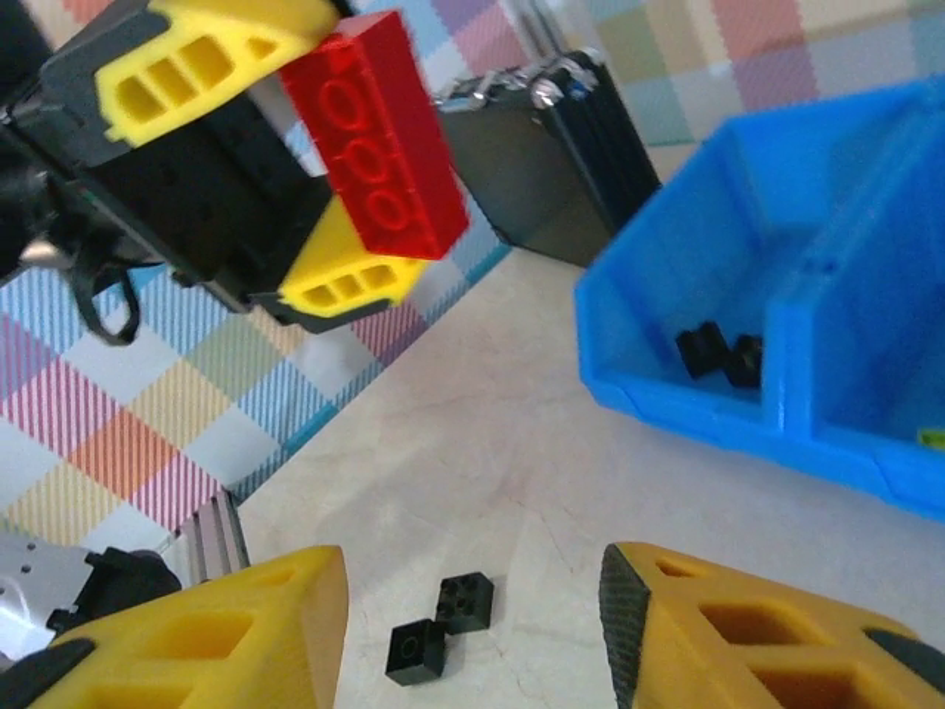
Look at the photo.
Would rotating the camera to the right push the blue bin at x=795, y=235 further from the centre of view?
No.
Trimming one side off the image so that the blue bin at x=795, y=235 is cut out, which side goes, the right or left?
Right.
